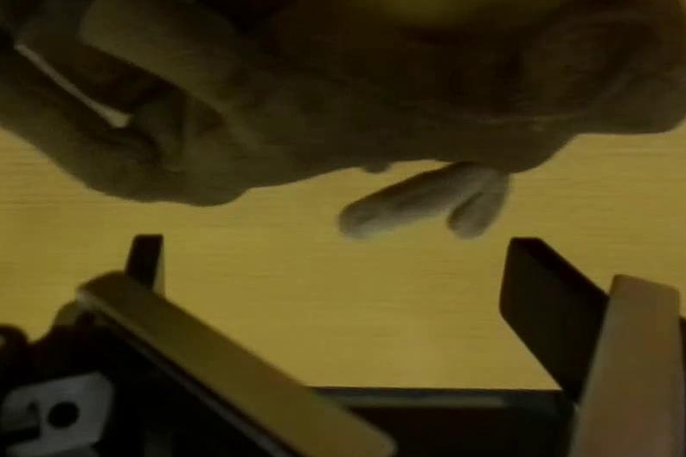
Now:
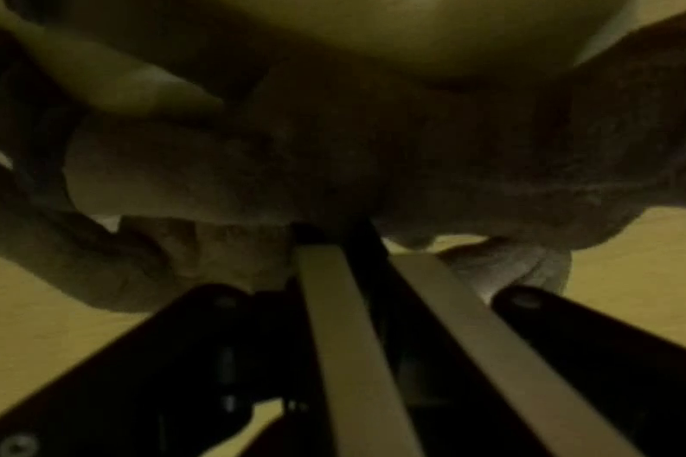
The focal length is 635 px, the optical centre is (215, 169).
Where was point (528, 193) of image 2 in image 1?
moved
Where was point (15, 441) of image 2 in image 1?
on the gripper
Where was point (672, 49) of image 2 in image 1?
moved
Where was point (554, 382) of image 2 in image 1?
on the gripper
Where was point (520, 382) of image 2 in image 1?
on the gripper
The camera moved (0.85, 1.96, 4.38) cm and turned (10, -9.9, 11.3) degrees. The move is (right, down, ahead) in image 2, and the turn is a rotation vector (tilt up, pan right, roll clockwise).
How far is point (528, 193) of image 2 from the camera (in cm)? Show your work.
In image 1: it moved, so can't triangulate
Depth by eye: about 15.4 cm
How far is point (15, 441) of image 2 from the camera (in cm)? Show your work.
In image 1: it moves with the camera, so can't triangulate
Depth by eye: about 8.2 cm
